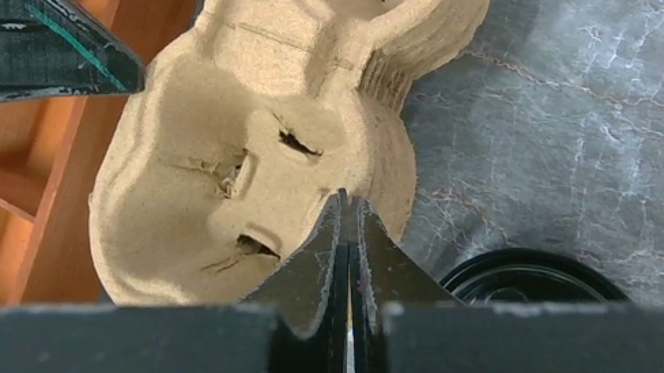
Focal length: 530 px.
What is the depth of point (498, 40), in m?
0.229
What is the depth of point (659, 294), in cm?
19.7
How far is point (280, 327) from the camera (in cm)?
3.8
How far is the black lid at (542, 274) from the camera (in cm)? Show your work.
Physical size ≈ 5.5 cm
Opposite edges: (446, 276), (600, 274)
Size in pixels = sqrt((600 - 446)^2 + (276 - 274)^2) = 154 px
Distance from the camera = focal length * physical size / size in pixels = 530 * 5.5 / 154 = 18.9 cm
